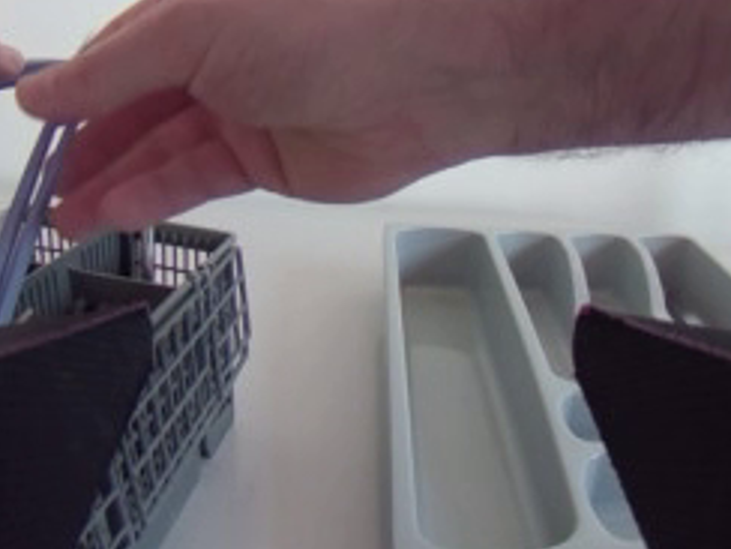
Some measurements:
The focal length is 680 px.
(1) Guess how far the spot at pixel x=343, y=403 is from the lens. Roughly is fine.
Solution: 43cm
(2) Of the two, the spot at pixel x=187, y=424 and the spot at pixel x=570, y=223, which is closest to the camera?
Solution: The spot at pixel x=187, y=424
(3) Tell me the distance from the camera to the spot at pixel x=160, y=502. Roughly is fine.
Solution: 30cm
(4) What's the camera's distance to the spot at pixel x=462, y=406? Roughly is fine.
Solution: 44cm
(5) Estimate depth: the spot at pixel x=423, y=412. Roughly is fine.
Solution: 43cm
